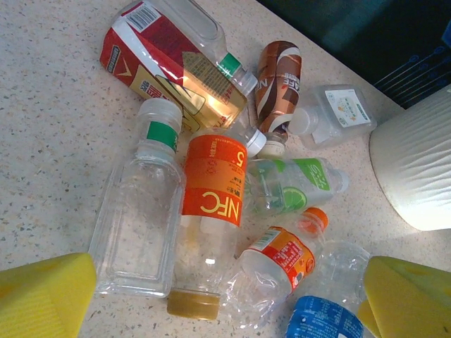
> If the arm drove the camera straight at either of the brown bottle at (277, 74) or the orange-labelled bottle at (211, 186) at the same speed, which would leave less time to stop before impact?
the orange-labelled bottle
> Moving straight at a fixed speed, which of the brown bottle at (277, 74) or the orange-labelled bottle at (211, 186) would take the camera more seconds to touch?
the brown bottle
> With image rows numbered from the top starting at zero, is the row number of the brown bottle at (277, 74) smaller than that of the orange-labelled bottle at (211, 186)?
yes
